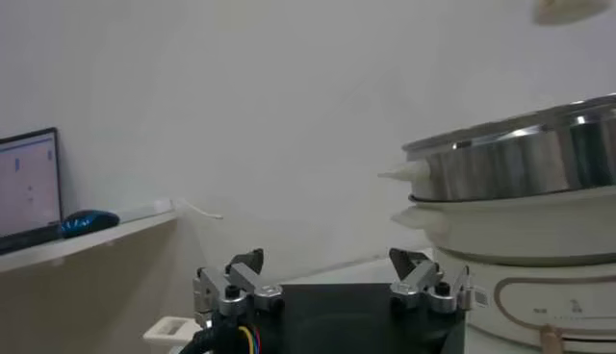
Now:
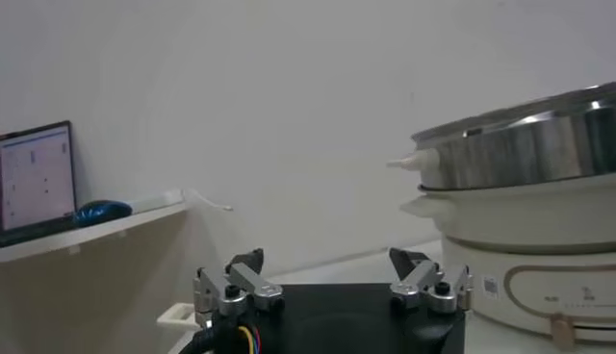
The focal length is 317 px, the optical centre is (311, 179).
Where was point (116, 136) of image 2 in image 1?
[105, 143]
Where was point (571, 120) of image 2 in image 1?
[557, 134]
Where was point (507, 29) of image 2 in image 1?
[495, 41]
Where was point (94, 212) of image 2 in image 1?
[80, 222]
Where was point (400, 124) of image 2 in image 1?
[391, 133]
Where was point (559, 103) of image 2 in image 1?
[546, 117]
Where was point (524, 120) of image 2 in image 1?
[512, 133]
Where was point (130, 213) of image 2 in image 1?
[117, 222]
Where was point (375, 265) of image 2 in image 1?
[367, 274]
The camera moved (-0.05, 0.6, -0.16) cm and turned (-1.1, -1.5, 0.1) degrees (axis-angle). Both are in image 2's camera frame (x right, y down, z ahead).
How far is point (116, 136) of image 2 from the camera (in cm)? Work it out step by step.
In image 1: (105, 143)
Lens distortion: small
Corrected for the turn = (105, 143) rotated by (1.1, 1.5, -0.1) degrees = (116, 138)
Disparity in y = 138 - 136 = 2 px, too small to triangulate
Estimated depth ~ 77.8 cm
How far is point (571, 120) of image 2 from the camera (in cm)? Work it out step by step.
In image 1: (557, 134)
Lens distortion: small
Corrected for the turn = (557, 134) rotated by (1.1, 1.5, -0.1) degrees = (571, 126)
Disparity in y = 126 - 120 = 6 px, too small to triangulate
Estimated depth ~ 26.1 cm
